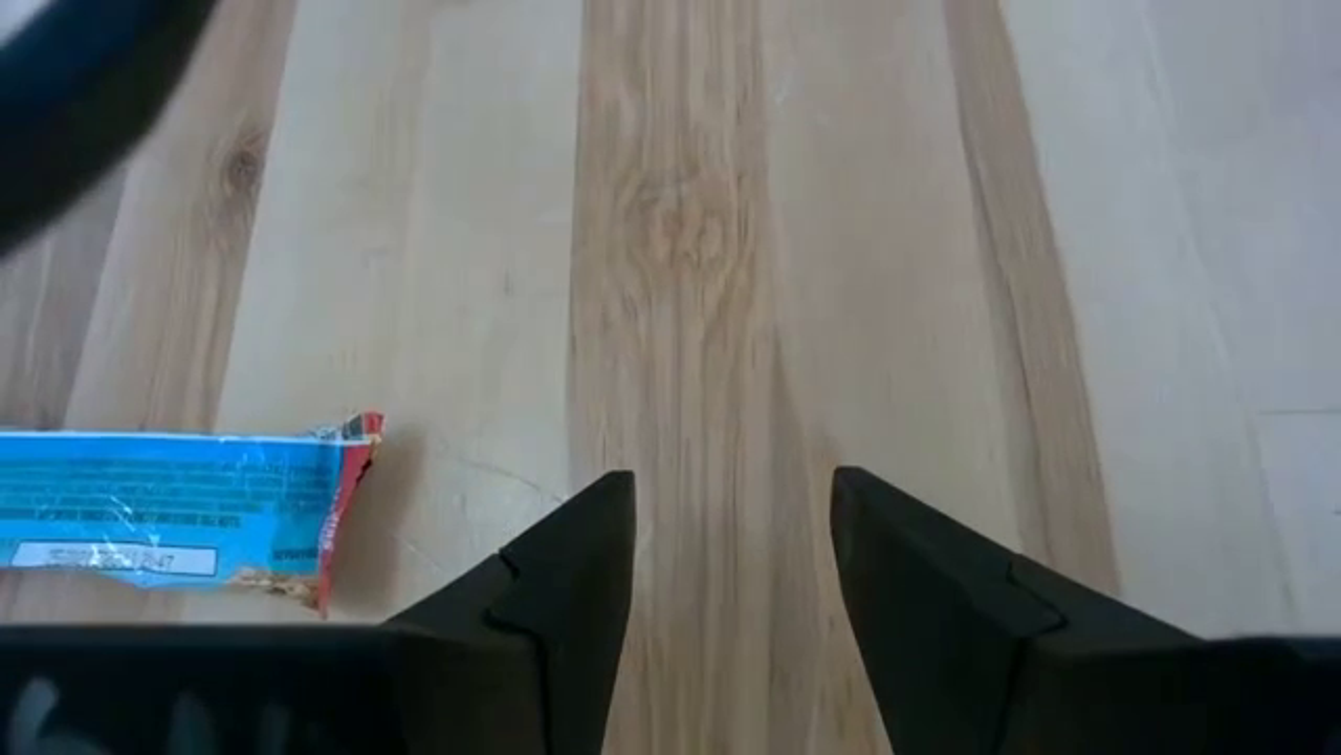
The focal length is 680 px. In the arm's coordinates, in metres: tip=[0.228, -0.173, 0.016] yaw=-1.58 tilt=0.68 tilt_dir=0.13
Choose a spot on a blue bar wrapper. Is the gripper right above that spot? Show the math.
Blue bar wrapper: at (151, 510)
Going straight down, the gripper lands at: (742, 524)
Error right in the image ≈ -0.122 m
Error up in the image ≈ 0.003 m
Image right, in the arm's axes = (cos(yaw), sin(yaw)) = (cos(-1.58), sin(-1.58)) = (-0.009, -1.000)
Image up, in the arm's axes = (-sin(yaw), cos(yaw)) = (1.000, -0.009)
Move = error right × image right + error up × image up = -0.122 × (-0.009, -1.000) + 0.003 × (1.000, -0.009) = (0.004, 0.122) m
New position = tip + move = (0.228, -0.173) + (0.004, 0.122) = (0.232, -0.051) m
Length of the move = √(0.004² + 0.122²) = 0.122 m
Lined up (within 0.02 m)? 0.122 ≥ 0.02, so no
